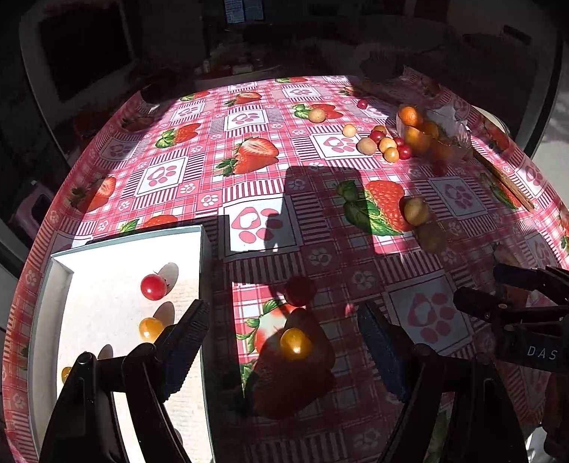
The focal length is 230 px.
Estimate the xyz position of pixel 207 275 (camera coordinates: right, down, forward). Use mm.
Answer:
(-57, 33, 163)

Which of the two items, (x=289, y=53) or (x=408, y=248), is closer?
(x=408, y=248)

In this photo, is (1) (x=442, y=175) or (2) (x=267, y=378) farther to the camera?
(1) (x=442, y=175)

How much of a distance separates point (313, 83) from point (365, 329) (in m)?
0.57

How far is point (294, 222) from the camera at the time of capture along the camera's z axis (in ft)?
0.70

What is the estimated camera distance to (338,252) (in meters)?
0.19

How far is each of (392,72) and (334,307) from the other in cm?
138.7

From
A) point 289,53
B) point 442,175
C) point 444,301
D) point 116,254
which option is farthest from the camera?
point 289,53

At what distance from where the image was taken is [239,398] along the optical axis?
122 millimetres

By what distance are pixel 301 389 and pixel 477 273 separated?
0.633 feet

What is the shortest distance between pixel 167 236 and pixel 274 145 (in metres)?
0.19

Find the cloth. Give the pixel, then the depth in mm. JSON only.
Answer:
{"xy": [356, 270], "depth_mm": 179}

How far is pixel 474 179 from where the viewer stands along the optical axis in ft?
0.82

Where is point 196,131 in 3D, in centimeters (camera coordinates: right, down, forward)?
(-15.1, -17.3, 35.1)

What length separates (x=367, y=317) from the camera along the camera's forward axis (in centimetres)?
9.8

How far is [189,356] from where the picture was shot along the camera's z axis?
83 millimetres

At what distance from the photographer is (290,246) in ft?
0.64

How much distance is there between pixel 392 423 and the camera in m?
0.10
